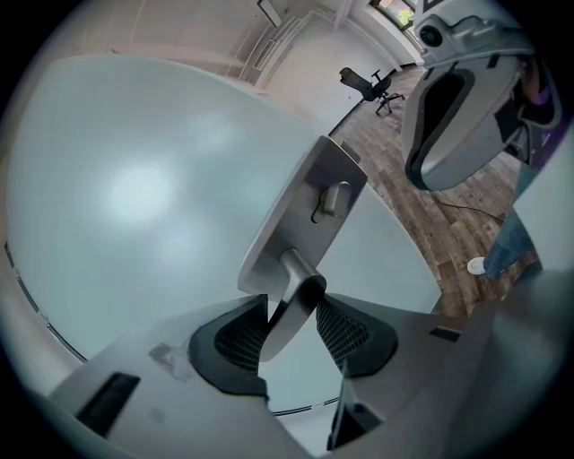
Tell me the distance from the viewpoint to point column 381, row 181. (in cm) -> 128.1 centimeters.
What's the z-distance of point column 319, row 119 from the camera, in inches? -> About 120.0 inches from the camera.
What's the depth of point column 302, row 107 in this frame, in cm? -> The camera is 286.1 centimeters from point column 302, row 107.
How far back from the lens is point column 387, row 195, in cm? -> Point column 387, row 195 sits about 115.4 centimeters away.
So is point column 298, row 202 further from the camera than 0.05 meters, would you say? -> yes
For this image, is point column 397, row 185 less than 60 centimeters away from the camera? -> no
